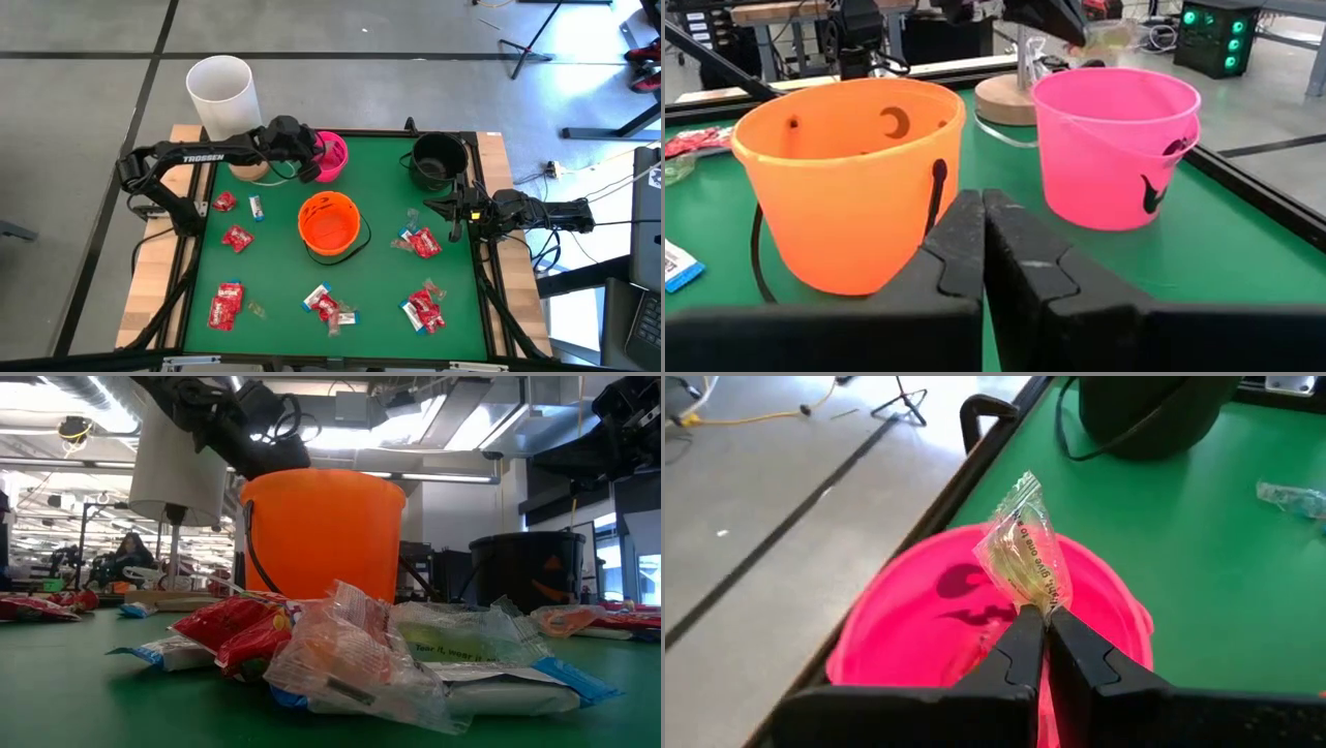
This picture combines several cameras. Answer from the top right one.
> lateral/vertical alignment correction for the pale scrap located at (1101, 34)
Round it.
14 centimetres right, 0 centimetres up
> I'd like the distance from the camera to the pink bucket located at (1112, 147). Round it.
around 36 centimetres
> camera to the pale scrap located at (1101, 34) distance pls
Round it.
around 40 centimetres
> By how much, and which way, is the pink bucket located at (1112, 147) off to the side of the gripper? Round it.
13 centimetres right
